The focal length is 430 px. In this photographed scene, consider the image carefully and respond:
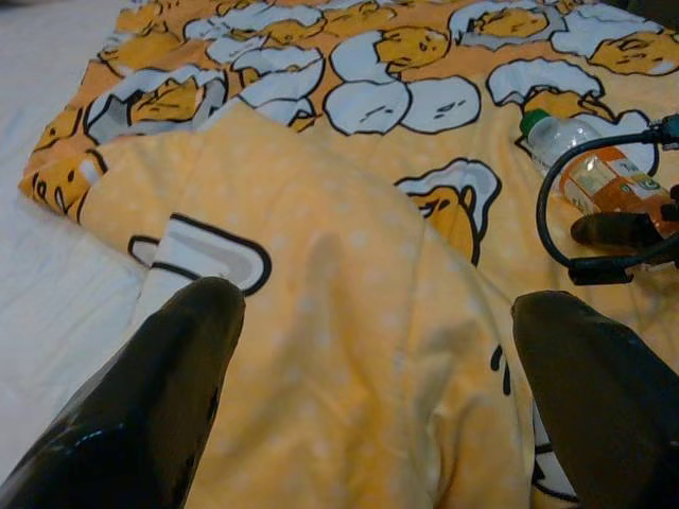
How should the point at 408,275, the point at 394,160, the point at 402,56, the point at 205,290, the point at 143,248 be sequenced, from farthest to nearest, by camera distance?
1. the point at 402,56
2. the point at 394,160
3. the point at 143,248
4. the point at 408,275
5. the point at 205,290

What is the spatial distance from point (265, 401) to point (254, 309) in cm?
5.4

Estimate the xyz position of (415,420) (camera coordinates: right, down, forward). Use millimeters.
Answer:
(38, 88, 227)

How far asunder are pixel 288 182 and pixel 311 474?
0.603 ft

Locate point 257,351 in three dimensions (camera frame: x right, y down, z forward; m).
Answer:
(-0.051, 0.057, 0.252)

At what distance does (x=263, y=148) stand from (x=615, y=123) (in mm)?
337

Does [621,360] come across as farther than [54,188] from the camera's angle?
No

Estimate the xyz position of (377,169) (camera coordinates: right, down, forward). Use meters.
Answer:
(0.031, -0.077, 0.387)

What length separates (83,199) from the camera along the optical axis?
1.221 ft

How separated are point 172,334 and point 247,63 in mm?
596

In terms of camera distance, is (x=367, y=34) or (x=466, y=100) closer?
(x=466, y=100)

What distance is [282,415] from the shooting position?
0.247 m

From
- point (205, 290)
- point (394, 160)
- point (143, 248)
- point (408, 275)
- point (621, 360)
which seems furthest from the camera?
point (394, 160)

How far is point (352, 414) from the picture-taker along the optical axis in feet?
0.793

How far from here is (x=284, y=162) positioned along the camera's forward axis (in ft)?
1.010

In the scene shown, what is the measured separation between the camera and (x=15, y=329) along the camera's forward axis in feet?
1.019

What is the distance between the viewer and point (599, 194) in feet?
1.032

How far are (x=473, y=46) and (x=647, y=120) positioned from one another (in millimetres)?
248

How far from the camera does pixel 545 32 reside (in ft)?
1.872

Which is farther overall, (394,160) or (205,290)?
(394,160)

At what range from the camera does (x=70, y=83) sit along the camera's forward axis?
0.613 meters

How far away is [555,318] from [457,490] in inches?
8.00

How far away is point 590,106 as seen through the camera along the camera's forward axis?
431mm
